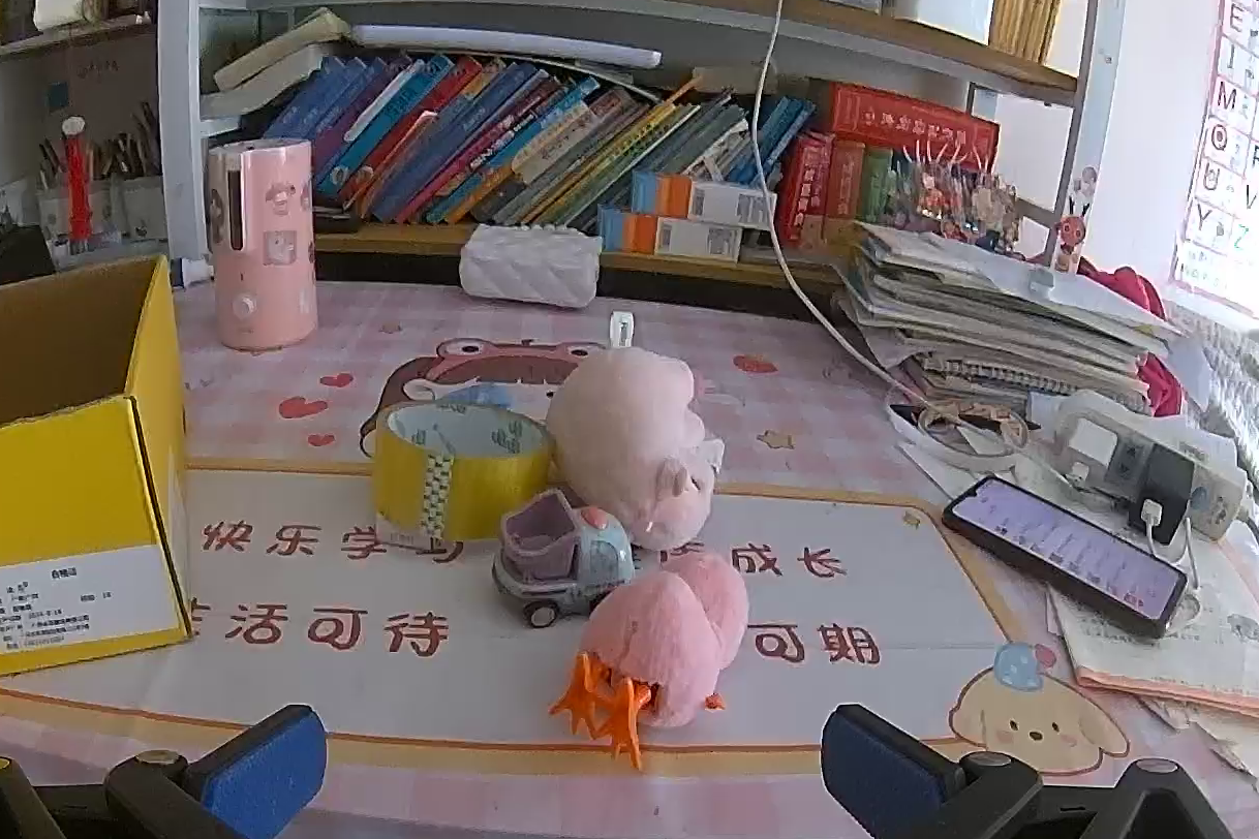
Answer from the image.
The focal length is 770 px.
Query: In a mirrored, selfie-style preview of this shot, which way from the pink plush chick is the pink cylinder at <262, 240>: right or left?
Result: Right
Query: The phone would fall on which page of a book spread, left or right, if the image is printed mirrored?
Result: Left
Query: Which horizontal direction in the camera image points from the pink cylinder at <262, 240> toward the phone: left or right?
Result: Right
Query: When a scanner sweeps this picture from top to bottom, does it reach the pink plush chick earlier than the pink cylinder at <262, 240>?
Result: No
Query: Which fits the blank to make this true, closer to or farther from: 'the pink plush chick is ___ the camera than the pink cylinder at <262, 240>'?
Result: Closer to
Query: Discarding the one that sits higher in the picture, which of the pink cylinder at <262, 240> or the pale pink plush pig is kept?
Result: The pale pink plush pig
